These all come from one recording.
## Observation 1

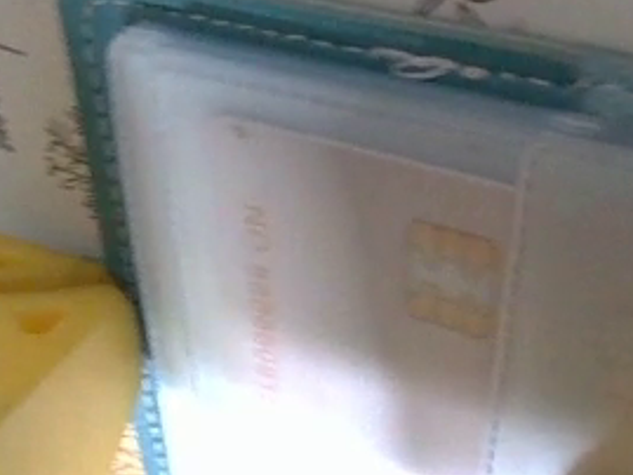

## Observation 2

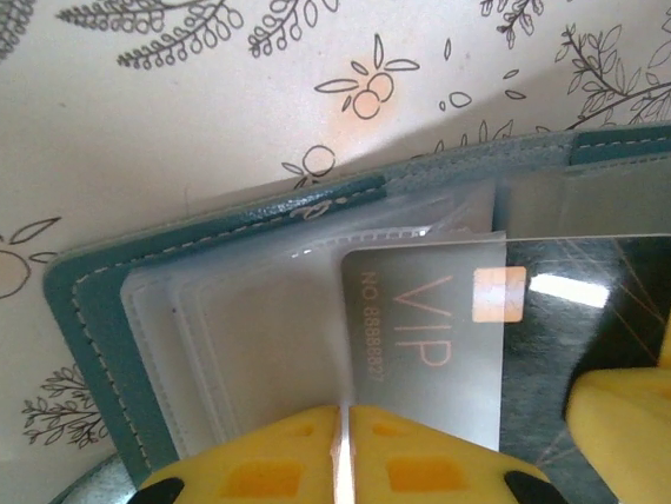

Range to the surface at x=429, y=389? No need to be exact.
about 88 mm
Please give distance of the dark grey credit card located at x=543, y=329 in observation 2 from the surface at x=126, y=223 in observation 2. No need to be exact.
about 72 mm
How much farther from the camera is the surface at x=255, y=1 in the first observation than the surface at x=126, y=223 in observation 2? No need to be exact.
21 mm
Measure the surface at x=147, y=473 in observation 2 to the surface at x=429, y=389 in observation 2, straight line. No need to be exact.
about 55 mm
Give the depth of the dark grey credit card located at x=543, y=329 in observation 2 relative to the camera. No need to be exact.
about 81 mm
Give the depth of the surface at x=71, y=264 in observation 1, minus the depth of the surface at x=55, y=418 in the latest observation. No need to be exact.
42 mm
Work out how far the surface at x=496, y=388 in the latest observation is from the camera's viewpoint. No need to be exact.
about 86 mm
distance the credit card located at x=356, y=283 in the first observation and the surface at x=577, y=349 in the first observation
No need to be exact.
about 24 mm
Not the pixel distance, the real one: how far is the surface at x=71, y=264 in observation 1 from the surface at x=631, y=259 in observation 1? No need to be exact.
about 71 mm
